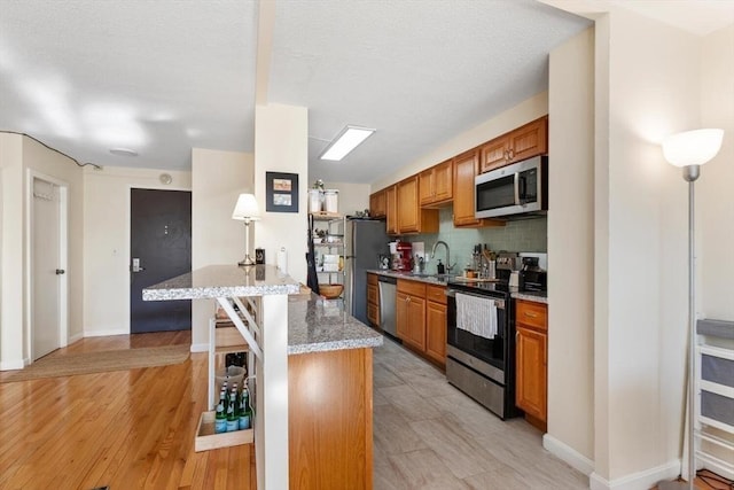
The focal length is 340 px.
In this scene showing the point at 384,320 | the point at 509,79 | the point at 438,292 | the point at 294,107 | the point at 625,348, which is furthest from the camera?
the point at 384,320

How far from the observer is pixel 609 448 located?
1.65 m

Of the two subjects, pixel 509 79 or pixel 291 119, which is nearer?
pixel 509 79

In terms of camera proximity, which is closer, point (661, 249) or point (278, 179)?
point (661, 249)

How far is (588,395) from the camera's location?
181 cm

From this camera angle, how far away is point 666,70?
1806mm

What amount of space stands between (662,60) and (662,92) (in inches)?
6.8

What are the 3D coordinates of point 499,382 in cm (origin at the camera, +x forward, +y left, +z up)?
(240, -95, -98)

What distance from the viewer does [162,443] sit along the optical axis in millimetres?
2125

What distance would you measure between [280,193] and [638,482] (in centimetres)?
286

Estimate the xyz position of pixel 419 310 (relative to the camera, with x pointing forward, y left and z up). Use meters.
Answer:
(3.70, -0.57, -0.72)

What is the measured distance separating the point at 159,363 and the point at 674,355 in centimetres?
431

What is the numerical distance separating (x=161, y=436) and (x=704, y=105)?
3827 mm

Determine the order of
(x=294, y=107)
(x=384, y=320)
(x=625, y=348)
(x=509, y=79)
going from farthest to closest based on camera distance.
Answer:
(x=384, y=320)
(x=294, y=107)
(x=509, y=79)
(x=625, y=348)

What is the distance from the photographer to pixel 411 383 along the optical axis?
3.03 metres

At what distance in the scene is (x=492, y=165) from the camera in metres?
2.92

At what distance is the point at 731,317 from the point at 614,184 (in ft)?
3.24

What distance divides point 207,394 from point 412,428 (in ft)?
5.77

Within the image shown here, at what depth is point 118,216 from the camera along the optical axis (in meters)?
4.81

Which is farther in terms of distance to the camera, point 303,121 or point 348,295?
point 348,295

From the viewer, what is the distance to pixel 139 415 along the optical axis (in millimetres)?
2469

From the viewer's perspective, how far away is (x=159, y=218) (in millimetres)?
4953

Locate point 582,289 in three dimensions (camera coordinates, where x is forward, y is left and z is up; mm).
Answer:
(1845, -1178, -245)
